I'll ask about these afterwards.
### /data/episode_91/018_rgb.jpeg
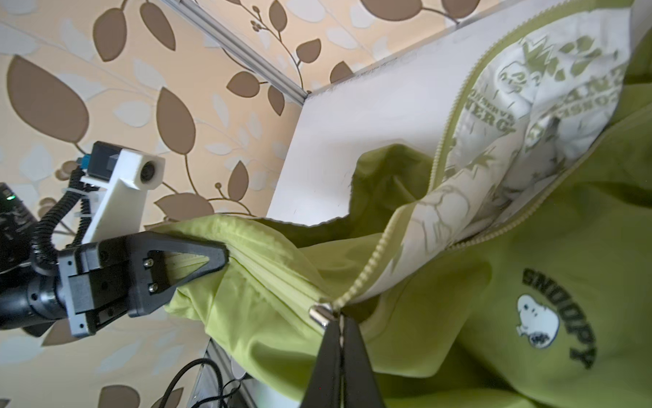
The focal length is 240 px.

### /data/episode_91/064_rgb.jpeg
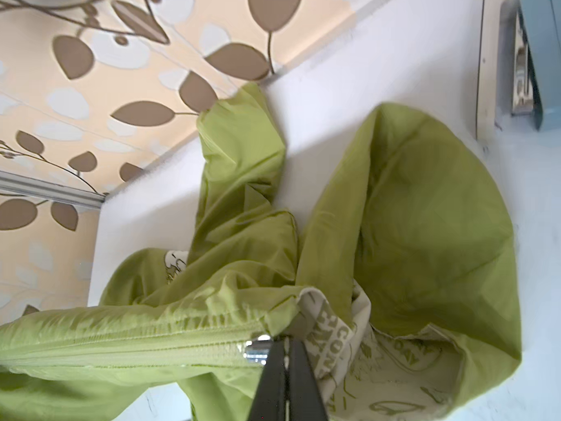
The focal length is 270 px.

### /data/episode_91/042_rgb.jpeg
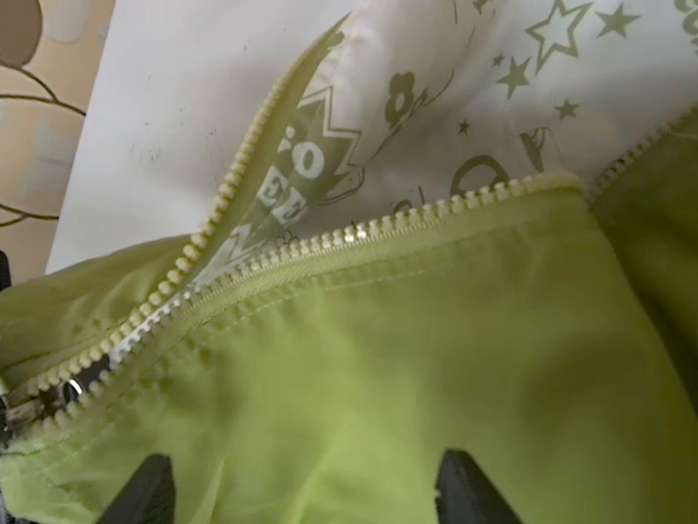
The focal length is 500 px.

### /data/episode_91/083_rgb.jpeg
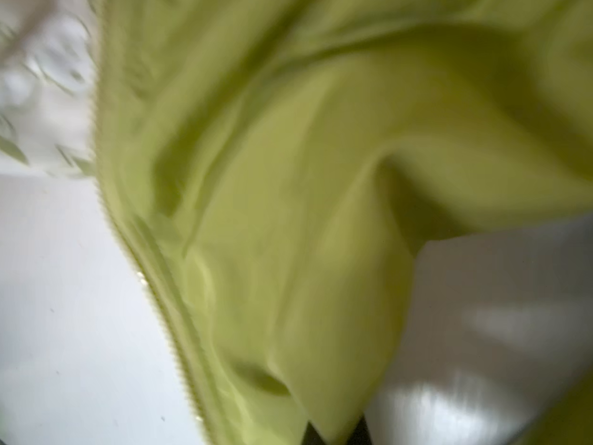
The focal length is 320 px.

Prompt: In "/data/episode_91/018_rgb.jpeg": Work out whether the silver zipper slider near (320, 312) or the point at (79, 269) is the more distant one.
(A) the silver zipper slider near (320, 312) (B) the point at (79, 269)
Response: B

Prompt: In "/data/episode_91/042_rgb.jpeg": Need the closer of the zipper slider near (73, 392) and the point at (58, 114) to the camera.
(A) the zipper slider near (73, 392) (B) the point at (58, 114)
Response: A

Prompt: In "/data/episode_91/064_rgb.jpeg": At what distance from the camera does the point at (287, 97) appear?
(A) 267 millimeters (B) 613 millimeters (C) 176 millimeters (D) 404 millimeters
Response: D

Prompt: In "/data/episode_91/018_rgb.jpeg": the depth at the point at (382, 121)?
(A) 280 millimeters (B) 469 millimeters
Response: B

